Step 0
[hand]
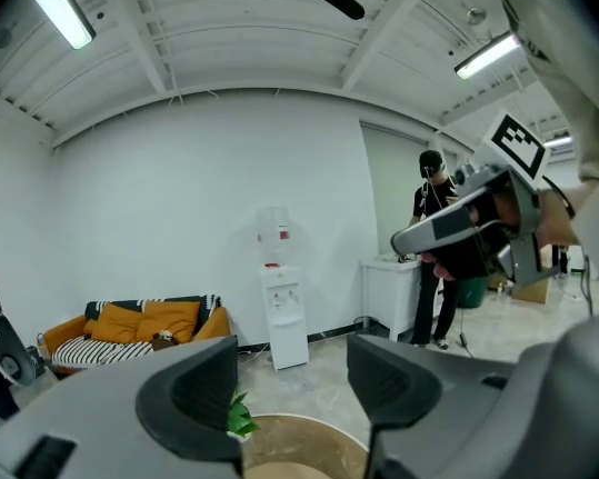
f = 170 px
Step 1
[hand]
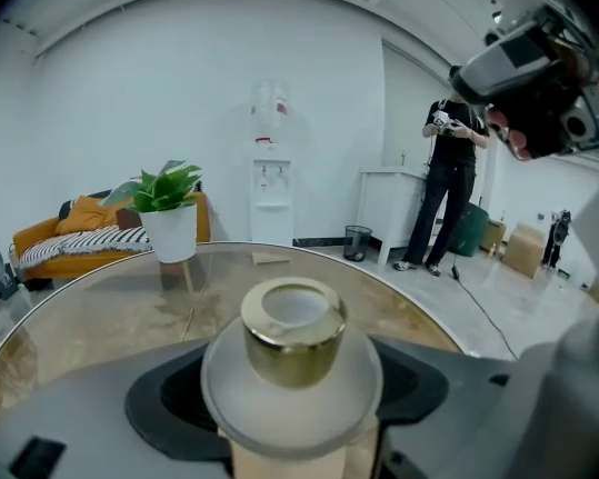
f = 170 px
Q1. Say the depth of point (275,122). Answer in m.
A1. 1.05

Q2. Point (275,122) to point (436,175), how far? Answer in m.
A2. 1.27

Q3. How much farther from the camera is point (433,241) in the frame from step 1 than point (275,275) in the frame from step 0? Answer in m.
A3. 0.40

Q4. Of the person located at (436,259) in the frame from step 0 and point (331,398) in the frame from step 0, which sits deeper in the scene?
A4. point (331,398) in the frame from step 0

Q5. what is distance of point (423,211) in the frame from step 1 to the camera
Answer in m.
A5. 1.23

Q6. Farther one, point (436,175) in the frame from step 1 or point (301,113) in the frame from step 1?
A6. point (301,113) in the frame from step 1

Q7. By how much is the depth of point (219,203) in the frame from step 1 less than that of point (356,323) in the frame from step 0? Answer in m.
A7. 0.34

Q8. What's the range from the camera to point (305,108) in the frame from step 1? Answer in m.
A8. 1.29

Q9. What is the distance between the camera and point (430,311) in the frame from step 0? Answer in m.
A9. 1.22

